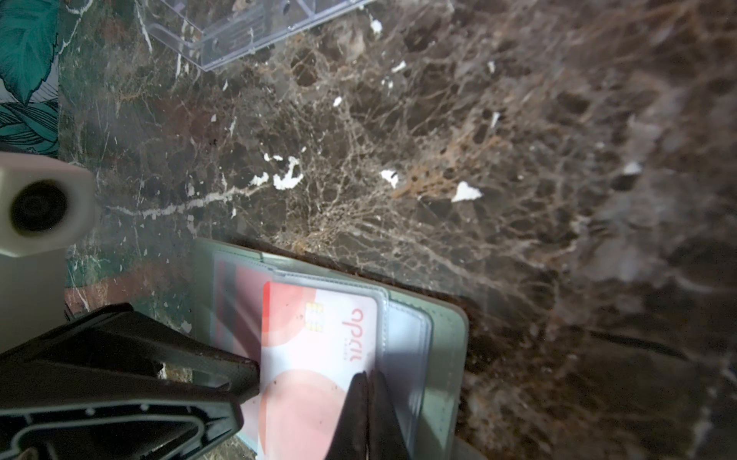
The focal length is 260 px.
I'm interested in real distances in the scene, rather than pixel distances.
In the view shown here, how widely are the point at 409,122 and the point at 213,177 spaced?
134 millimetres

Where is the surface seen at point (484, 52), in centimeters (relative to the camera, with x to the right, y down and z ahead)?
(3.6, -5.3, 7.9)

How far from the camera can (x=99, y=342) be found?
0.120 m

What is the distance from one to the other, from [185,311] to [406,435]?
178 millimetres

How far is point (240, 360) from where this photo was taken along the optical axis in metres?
0.121

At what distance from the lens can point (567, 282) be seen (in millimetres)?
70

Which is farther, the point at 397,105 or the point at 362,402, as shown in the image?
the point at 397,105

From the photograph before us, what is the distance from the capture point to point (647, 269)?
62 mm

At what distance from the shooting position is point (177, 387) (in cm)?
10.0

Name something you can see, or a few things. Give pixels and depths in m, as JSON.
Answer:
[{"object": "white credit card", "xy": [319, 350], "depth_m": 0.106}]

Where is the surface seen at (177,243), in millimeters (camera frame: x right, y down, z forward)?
(-142, 4, 195)

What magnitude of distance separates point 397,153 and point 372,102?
2.3cm

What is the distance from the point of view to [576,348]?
69mm

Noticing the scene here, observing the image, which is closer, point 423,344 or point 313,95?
point 423,344

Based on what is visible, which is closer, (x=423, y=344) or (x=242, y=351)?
(x=423, y=344)

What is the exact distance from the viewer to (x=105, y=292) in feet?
0.973

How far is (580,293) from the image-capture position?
0.069 m

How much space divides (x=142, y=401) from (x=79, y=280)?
418 mm
